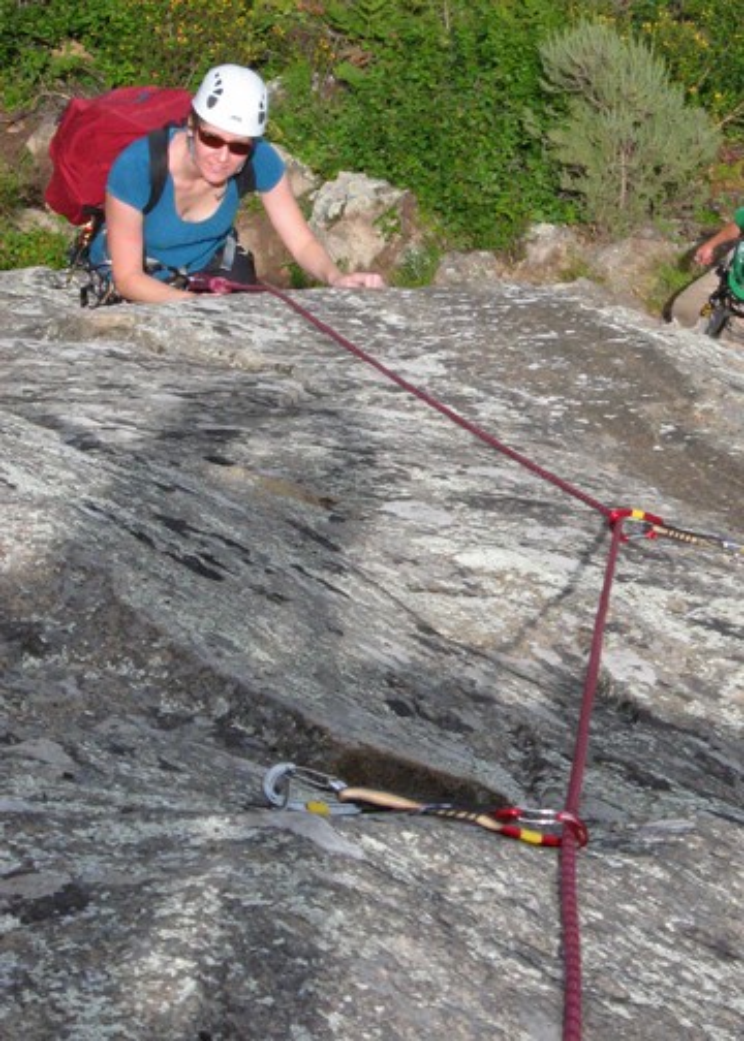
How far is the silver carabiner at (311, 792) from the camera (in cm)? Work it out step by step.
Edge pixels: (262, 793), (360, 808)
Physical size: about 13.8 cm
Size in the image = sqrt((360 - 262)^2 + (808 - 793)^2) = 99 px
Focal length: about 1760 px
Depth = focal length * physical size / size in the image = 1760 * 13.8 / 99 = 245.3 cm
